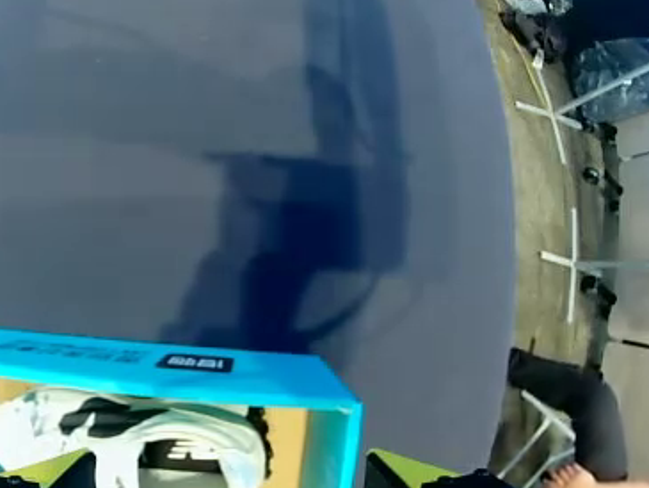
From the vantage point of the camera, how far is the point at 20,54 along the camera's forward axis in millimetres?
324

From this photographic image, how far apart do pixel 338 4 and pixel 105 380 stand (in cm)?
47.0

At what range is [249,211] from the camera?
1.163 ft

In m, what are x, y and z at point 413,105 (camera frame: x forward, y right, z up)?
(0.404, 0.107, 0.158)

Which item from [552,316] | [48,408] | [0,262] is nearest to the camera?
[48,408]

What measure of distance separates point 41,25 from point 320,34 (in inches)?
14.12

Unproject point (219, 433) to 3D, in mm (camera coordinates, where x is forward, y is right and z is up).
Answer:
(250, -76, -143)

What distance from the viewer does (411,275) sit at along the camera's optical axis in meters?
0.380

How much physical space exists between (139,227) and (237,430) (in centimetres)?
21.2

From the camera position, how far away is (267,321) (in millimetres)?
346

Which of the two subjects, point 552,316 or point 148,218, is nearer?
point 148,218

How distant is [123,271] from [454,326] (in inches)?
13.60

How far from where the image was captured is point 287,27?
0.388m

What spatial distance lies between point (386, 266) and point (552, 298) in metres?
1.297

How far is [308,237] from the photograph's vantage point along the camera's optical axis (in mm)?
363

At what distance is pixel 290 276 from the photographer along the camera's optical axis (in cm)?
35.5

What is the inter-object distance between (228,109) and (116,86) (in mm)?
130

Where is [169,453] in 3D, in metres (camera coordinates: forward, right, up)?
(0.269, -0.129, -0.181)

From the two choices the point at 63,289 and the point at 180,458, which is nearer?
the point at 180,458

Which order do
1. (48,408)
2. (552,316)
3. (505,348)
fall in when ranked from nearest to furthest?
1. (48,408)
2. (505,348)
3. (552,316)

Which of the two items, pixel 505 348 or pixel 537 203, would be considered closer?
pixel 505 348

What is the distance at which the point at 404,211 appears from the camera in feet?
1.266

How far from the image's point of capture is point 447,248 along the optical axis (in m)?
0.392
